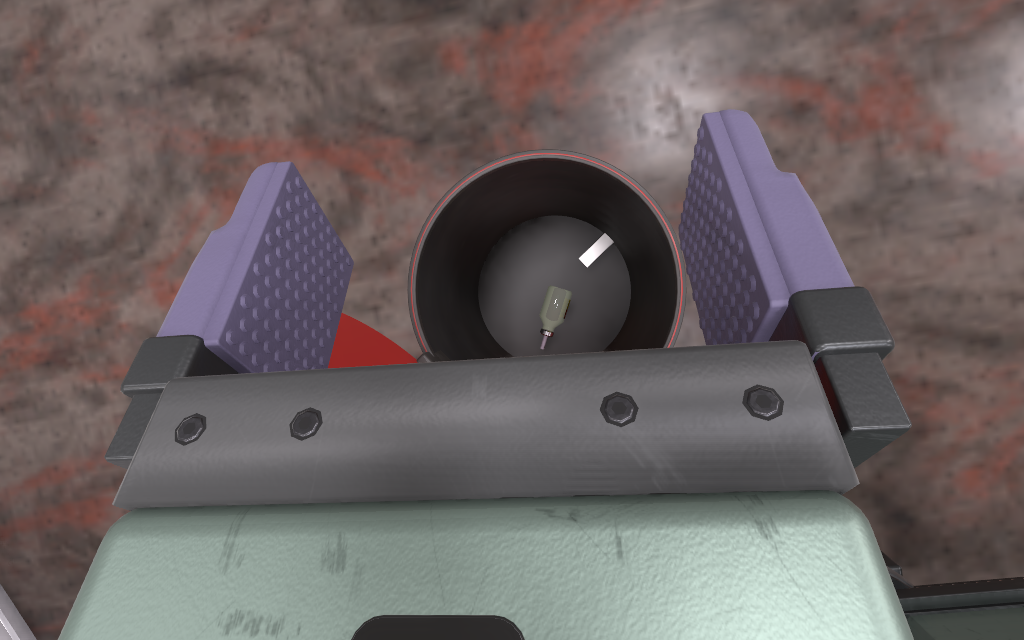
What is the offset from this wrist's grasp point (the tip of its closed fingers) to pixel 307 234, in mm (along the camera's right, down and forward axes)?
(-48, 10, -6)

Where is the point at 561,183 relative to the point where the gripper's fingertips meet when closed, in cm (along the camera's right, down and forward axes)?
(5.6, -11.5, 39.7)

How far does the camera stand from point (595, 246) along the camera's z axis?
2.393 ft

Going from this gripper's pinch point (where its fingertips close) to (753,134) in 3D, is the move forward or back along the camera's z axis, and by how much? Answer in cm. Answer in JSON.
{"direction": "back", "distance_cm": 2.8}

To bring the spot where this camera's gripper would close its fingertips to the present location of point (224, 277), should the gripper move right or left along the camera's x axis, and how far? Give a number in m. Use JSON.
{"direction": "left", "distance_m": 0.054}

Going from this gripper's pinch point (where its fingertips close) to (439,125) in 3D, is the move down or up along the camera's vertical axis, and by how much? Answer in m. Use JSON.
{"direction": "up", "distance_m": 0.281}

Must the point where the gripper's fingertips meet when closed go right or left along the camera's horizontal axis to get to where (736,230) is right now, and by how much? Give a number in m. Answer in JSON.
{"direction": "right", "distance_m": 0.045}

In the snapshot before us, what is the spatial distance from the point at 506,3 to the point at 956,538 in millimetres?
1060

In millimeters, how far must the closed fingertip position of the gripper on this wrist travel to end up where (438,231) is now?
354

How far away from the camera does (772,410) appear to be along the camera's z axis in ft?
0.198

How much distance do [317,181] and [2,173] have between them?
1.961ft

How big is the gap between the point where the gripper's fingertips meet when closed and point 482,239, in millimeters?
540

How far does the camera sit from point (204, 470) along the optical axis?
6.7cm

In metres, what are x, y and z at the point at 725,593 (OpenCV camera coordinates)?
(0.022, 0.028, 0.050)

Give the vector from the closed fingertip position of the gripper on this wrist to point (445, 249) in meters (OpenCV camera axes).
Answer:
(-0.068, -0.044, 0.395)

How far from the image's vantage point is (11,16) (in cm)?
86.0

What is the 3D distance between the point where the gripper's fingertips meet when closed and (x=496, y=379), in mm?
71

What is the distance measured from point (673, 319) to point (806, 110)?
521 millimetres

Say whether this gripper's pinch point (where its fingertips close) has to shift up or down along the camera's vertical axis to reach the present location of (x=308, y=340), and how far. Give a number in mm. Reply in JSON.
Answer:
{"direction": "down", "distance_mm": 37}

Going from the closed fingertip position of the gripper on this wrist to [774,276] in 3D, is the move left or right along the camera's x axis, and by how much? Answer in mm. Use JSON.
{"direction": "right", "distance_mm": 46}
